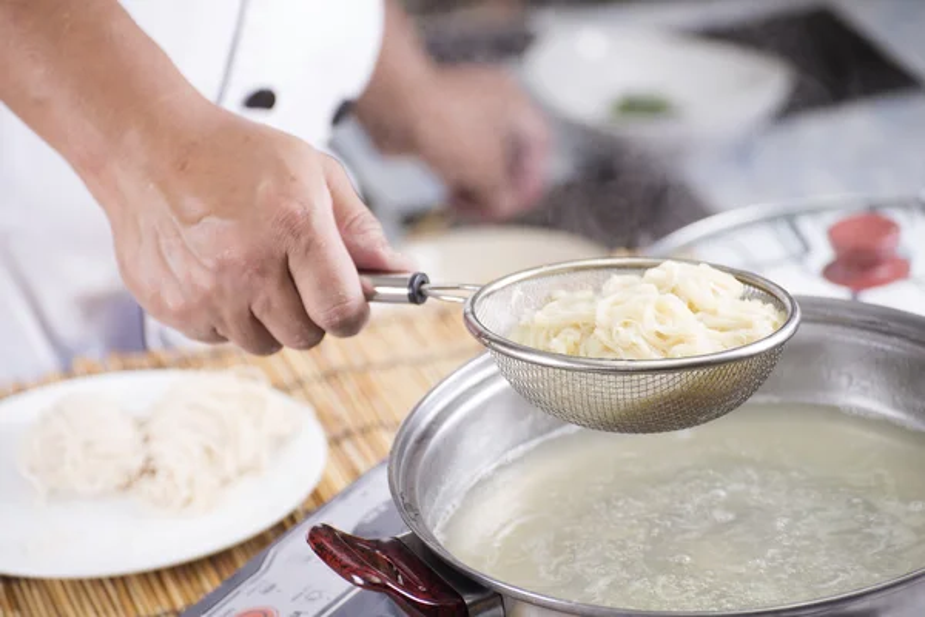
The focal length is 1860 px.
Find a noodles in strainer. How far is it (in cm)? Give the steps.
Position in the image: (652, 316)
Opposite edges: (511, 335), (776, 307)
Size in the image = sqrt((776 - 511)^2 + (335 - 307)^2) = 266 px
Real size ≈ 10.9 cm
Depth = focal length * real size / size in the image = 1860 * 10.9 / 266 = 76.2 cm
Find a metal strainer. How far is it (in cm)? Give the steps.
Position in the image: (606, 378)
Opposite edges: (372, 298), (760, 384)
Size in the image = sqrt((760 - 372)^2 + (384 - 298)^2) = 397 px
Real size ≈ 16.1 cm
Depth = focal length * real size / size in the image = 1860 * 16.1 / 397 = 75.4 cm
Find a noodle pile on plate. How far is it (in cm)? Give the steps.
Position in the image: (162, 443)
Opposite edges: (20, 465), (298, 421)
Size in the image = sqrt((298 - 20)^2 + (465 - 421)^2) = 281 px
Real size ≈ 13.4 cm
Depth = focal length * real size / size in the image = 1860 * 13.4 / 281 = 88.7 cm
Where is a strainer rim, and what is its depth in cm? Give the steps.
Position in the image: (629, 366)
Opposite edges: (463, 316), (799, 323)
Size in the image = sqrt((799 - 463)^2 + (323 - 316)^2) = 336 px
Real size ≈ 13.3 cm
Depth = focal length * real size / size in the image = 1860 * 13.3 / 336 = 73.6 cm
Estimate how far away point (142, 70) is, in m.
0.821
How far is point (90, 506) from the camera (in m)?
0.875
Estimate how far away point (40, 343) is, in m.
1.092
